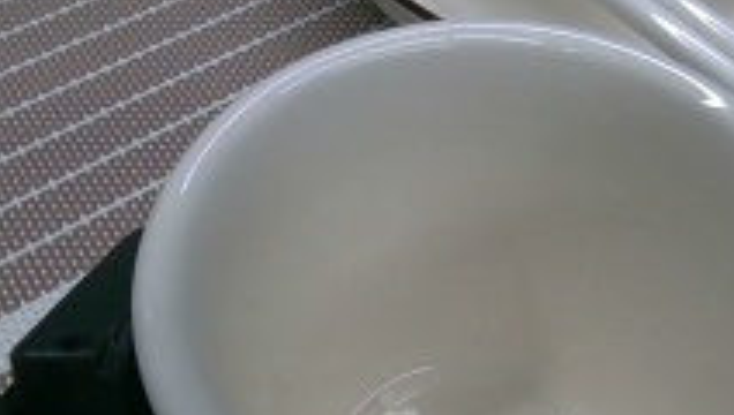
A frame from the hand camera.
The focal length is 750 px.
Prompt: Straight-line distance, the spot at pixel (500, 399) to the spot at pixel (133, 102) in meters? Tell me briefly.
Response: ~0.11 metres

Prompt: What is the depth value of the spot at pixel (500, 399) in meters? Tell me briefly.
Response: Roughly 0.12 metres from the viewpoint.

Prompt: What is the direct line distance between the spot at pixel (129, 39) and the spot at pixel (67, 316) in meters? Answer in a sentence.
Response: It comes to 0.13 metres.

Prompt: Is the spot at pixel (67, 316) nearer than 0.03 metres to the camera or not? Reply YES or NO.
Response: NO.

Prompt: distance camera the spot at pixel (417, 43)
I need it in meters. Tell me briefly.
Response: Maybe 0.10 metres.

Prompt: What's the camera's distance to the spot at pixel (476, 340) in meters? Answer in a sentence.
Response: The camera is 0.12 metres from the spot at pixel (476, 340).

